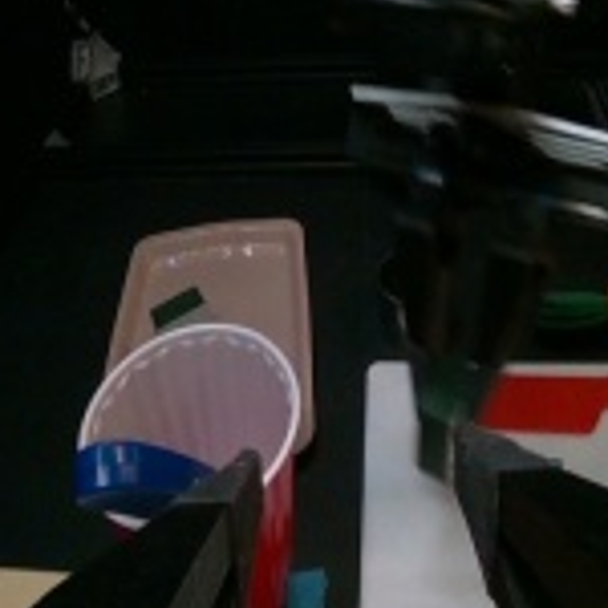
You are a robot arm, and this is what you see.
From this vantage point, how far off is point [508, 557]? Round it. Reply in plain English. That's 5 inches.
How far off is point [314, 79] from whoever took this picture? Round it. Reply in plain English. It's about 25 inches away.
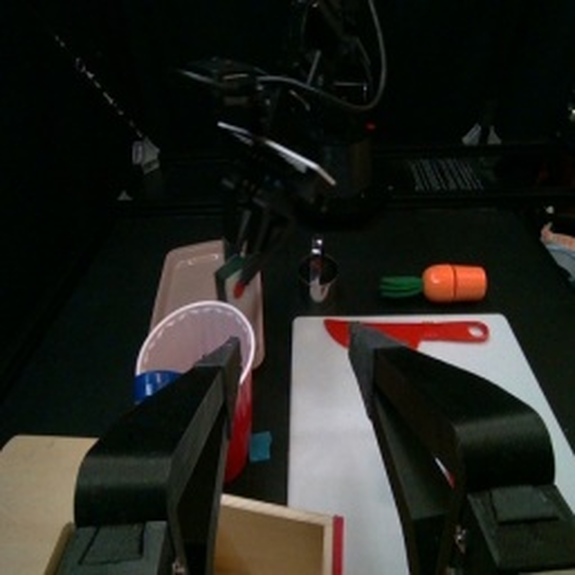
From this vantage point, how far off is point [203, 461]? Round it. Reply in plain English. That's 4 inches.
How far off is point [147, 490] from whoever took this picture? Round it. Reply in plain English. It's about 3 inches away.
